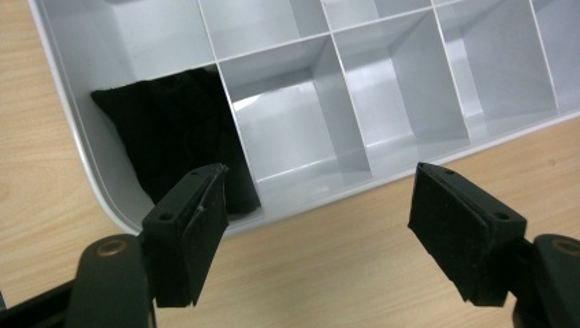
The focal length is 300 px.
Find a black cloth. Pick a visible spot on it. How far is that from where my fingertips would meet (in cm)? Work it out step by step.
Where the fingertips would meet: at (315, 183), depth ≈ 11.4 cm
Black cloth: at (167, 112), depth ≈ 14.0 cm
Forward = object depth - fingertip depth = 14.0 - 11.4 = 2.6 cm
Right of the fingertips ≈ -6.8 cm
Down from the fingertips ≈ -3.2 cm
Total distance = √(forward² + right² + down²) = √(2.6² + (-6.8)² + (-3.2)²) = 8.0 cm
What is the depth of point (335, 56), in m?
0.156
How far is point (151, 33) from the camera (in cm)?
19.1
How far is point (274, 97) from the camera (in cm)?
20.3
